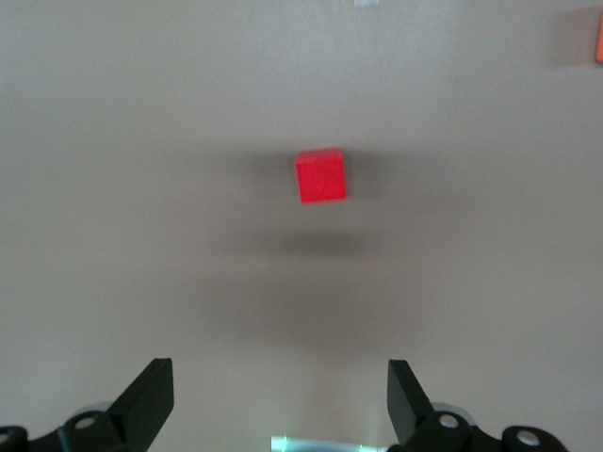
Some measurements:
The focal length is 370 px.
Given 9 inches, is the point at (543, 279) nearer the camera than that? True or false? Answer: false
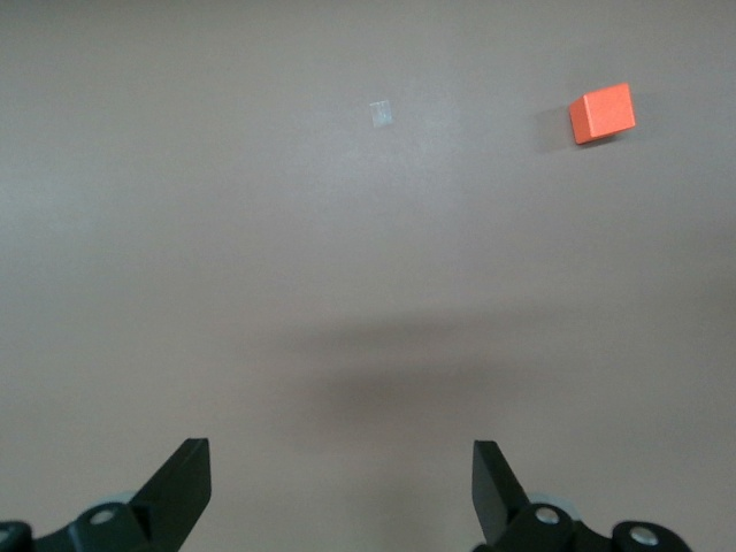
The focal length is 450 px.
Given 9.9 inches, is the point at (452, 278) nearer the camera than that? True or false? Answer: false
